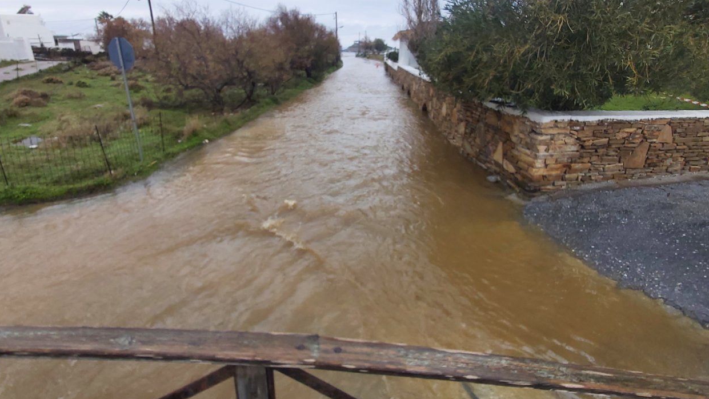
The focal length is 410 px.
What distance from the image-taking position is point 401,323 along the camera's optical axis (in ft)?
13.1

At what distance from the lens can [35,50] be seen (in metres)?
38.2

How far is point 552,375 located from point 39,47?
171ft

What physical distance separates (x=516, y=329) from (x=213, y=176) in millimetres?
6674

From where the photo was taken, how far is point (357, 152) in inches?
407

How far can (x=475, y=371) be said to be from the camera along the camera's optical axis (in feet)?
4.01

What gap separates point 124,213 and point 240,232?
2210 mm

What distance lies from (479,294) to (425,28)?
51.3ft

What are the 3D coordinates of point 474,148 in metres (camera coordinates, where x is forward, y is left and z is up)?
(8.98, -2.63, 1.11)

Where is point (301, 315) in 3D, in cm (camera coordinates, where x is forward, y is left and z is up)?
(420, 53, -116)

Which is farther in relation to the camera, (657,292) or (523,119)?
(523,119)

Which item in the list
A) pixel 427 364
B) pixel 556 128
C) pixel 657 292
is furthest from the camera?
pixel 556 128

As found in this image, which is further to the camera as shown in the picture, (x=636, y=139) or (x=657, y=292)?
(x=636, y=139)

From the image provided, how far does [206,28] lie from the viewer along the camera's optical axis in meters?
15.2

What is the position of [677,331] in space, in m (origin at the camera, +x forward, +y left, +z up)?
(3.69, -2.91, -1.19)

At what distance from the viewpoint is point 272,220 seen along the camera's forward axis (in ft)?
21.0

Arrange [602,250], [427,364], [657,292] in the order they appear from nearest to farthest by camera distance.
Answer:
[427,364]
[657,292]
[602,250]

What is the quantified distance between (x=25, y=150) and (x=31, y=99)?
826 centimetres

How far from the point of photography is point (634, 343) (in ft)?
11.8

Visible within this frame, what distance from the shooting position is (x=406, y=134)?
12.3 meters

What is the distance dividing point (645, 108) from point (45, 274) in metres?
9.78

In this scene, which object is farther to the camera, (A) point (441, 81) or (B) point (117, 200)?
(A) point (441, 81)

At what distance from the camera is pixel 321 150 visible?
10642mm
